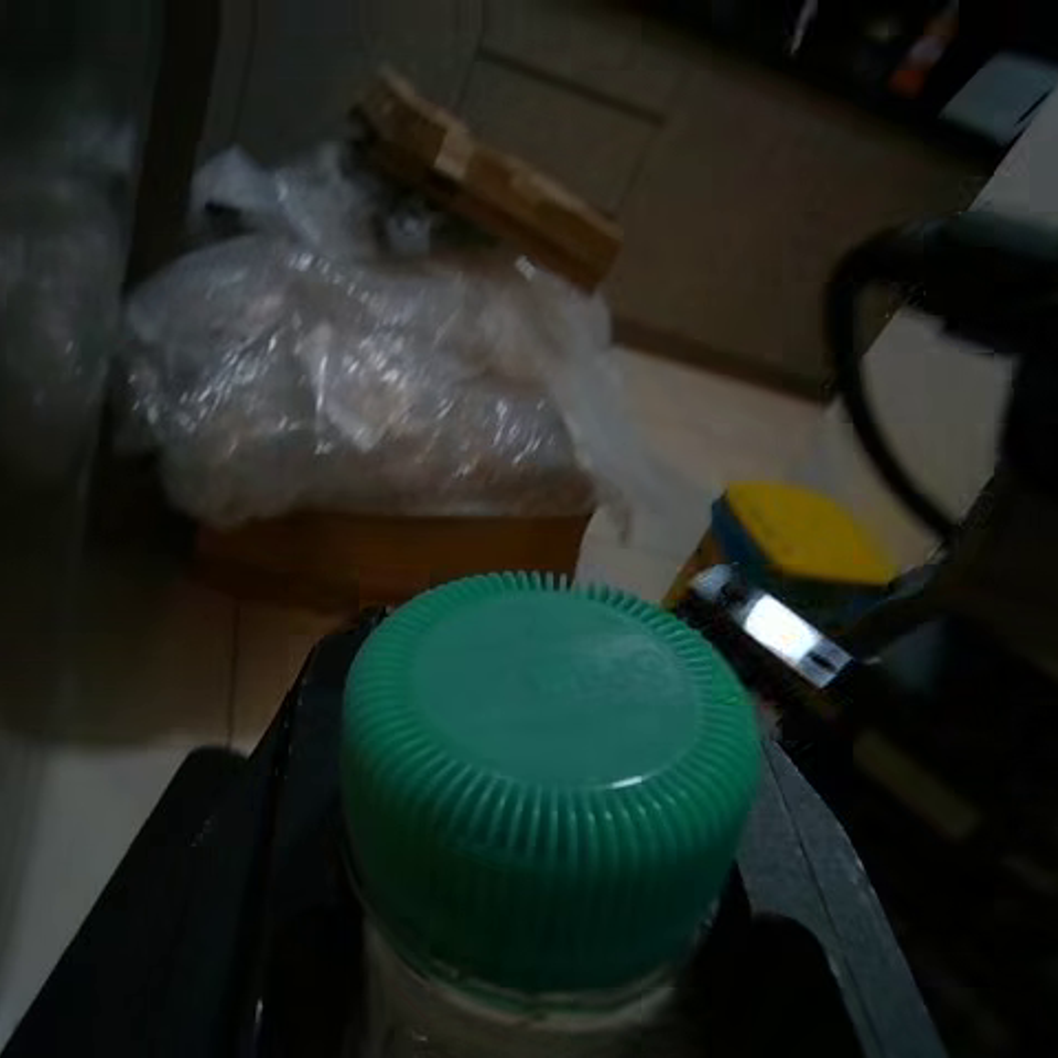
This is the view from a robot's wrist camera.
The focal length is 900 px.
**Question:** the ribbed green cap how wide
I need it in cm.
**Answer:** 3.0

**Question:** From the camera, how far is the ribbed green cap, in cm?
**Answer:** 6.3

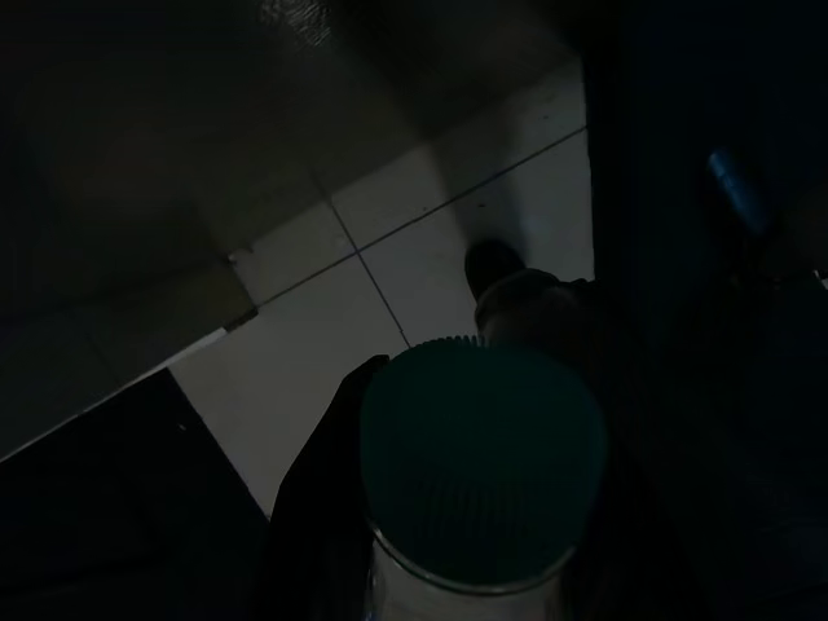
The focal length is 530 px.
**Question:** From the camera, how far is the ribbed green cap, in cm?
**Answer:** 6.8

